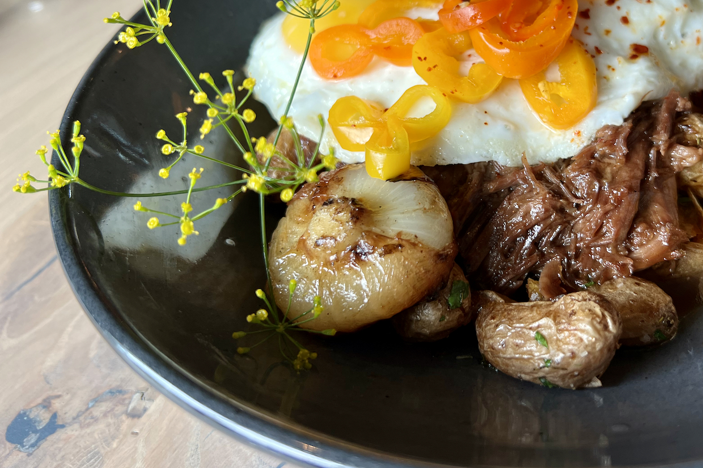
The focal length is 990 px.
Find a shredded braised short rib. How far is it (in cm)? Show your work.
Location: (572, 206)
Opposite edges: (461, 244), (701, 157)
Span in the image = √((701 − 461)² + (244 − 157)²) = 255 px
True span ≈ 5.8 cm
Distance = focal length × true span / span in the image = 990 × 5.8 / 255 = 22.5 cm
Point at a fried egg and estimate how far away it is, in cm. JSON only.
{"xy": [503, 122], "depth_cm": 22.3}
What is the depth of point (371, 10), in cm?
23.5
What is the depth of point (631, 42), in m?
0.233
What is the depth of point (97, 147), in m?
0.216
